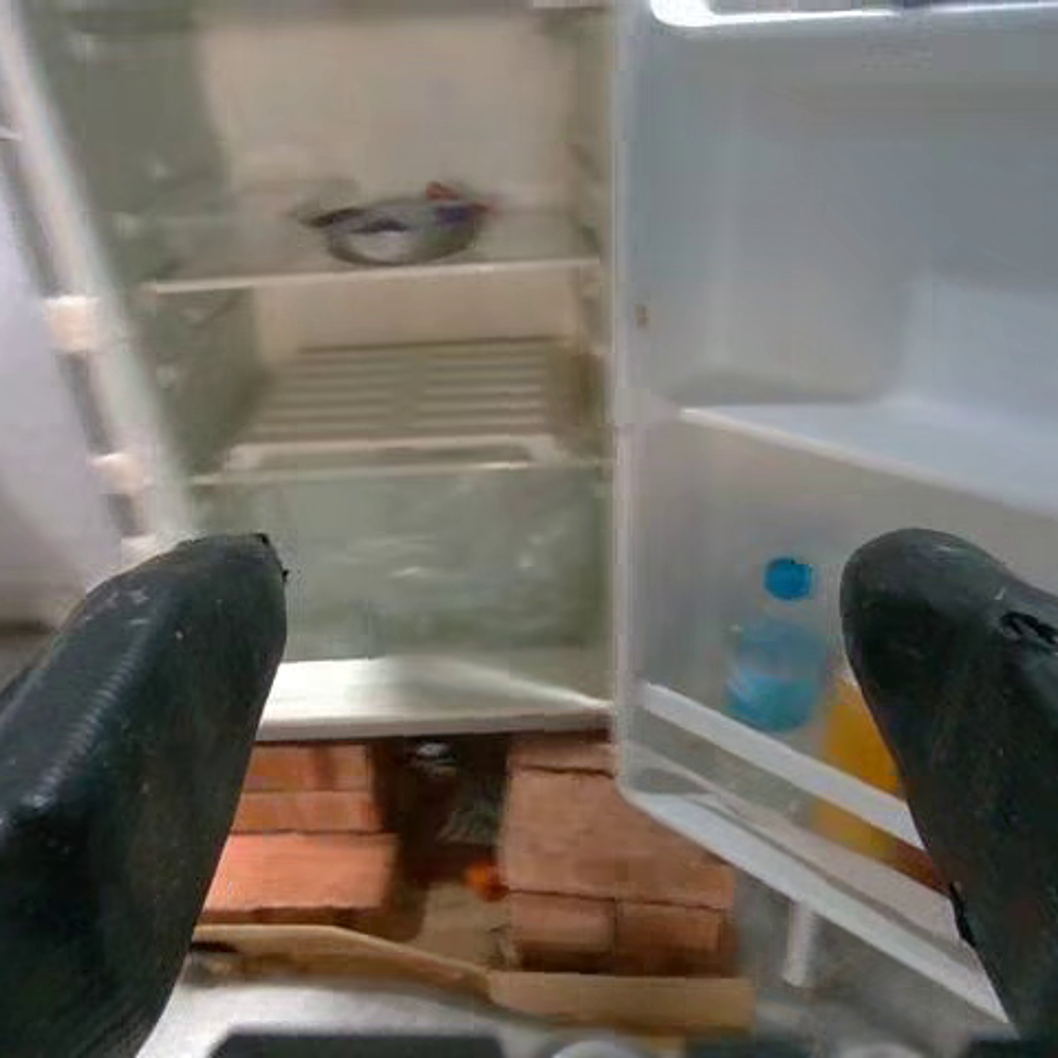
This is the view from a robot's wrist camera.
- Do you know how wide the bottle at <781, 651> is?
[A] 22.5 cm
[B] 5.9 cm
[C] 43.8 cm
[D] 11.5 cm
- [B]
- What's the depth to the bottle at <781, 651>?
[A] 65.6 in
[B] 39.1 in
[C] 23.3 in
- [C]
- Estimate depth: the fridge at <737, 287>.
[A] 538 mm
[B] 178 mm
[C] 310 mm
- [A]
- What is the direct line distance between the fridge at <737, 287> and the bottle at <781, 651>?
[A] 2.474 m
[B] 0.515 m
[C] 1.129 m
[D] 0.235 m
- [D]
